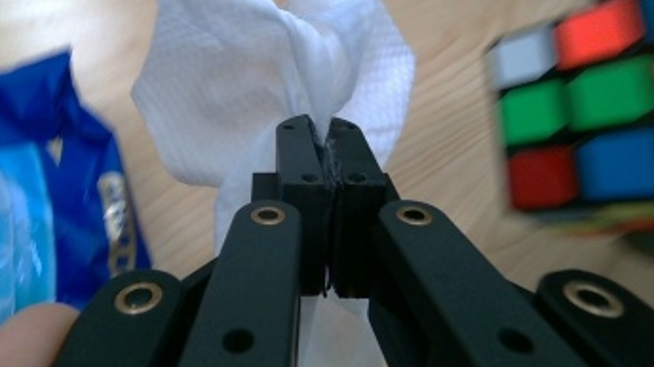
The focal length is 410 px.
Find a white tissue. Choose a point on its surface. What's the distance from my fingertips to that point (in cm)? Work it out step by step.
Where the fingertips would meet: pixel (310, 152), depth ≈ 11.2 cm
White tissue: pixel (251, 63), depth ≈ 13.6 cm
Ahead = object depth − fingertip depth = 13.6 − 11.2 = 2.4 cm
Right of the fingertips ≈ -1.7 cm
Down from the fingertips ≈ -2.9 cm
Distance = √(ahead² + right² + down²) = √(2.4² + (-1.7)² + (-2.9)²) = 4.1 cm
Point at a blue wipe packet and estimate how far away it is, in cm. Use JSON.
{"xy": [18, 107], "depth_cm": 17.1}
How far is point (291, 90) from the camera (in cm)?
13.3
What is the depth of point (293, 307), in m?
0.054
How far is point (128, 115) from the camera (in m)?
0.222
